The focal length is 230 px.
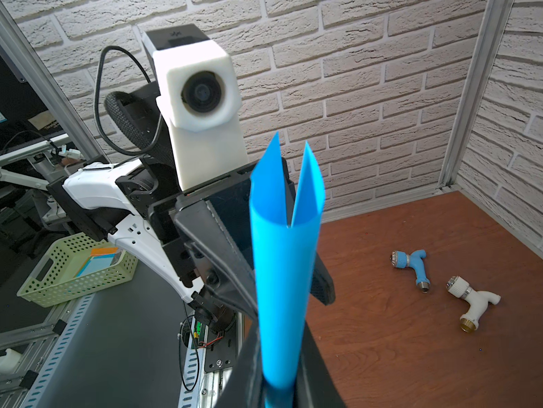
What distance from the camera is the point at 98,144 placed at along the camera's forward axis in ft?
2.045

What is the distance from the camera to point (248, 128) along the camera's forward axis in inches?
24.55

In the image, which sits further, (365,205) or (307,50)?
(365,205)

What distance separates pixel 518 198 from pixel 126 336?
104.1cm

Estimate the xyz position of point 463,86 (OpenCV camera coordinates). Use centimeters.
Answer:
(52.7, -30.0, 59.6)

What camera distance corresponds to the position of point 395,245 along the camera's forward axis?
605 millimetres

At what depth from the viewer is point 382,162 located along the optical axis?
71.9 centimetres

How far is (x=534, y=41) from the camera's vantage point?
0.448 m

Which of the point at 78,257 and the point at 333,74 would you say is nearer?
the point at 333,74

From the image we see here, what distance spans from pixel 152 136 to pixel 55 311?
811 mm

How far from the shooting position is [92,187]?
295mm

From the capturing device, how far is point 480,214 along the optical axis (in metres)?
0.614

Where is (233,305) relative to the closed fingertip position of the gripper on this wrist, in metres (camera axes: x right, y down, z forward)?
(-0.028, 0.010, 0.050)

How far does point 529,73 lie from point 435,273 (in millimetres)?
455

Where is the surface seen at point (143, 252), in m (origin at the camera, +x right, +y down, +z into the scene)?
(-0.242, 0.086, 0.447)

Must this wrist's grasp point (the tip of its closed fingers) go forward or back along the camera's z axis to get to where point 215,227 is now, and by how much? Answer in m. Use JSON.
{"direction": "forward", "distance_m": 0.041}

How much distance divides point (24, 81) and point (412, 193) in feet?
3.780

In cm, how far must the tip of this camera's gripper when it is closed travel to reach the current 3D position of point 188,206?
8.9

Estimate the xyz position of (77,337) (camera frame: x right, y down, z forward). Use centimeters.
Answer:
(-51.1, 33.0, 63.0)

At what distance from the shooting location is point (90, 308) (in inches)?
27.16

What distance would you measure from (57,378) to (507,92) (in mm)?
1243

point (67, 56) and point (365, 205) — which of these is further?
point (365, 205)

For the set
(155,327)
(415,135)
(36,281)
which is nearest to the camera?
(155,327)

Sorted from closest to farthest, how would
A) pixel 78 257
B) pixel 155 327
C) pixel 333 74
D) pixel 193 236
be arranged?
pixel 193 236 < pixel 333 74 < pixel 155 327 < pixel 78 257

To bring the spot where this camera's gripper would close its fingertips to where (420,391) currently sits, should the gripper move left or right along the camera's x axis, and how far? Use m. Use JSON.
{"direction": "right", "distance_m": 0.256}

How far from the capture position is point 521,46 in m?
0.471

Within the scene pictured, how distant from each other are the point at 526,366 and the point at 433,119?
0.561 meters
